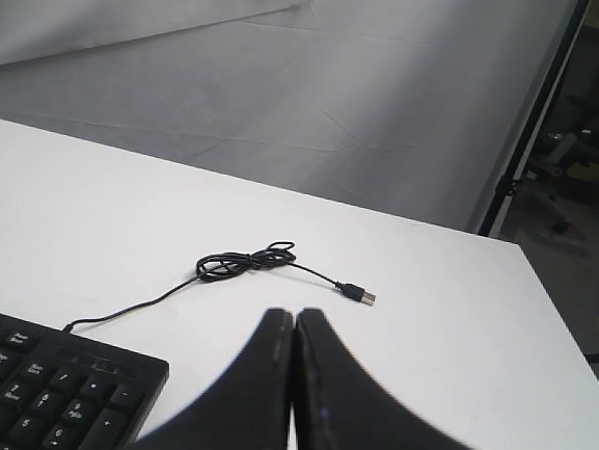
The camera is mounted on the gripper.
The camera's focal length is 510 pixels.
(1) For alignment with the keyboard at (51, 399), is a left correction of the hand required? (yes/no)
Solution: Yes.
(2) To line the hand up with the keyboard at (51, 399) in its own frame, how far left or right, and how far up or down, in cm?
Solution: 13.0 cm to the left and 11.4 cm down.
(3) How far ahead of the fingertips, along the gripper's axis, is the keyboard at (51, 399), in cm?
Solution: About 13.4 cm.
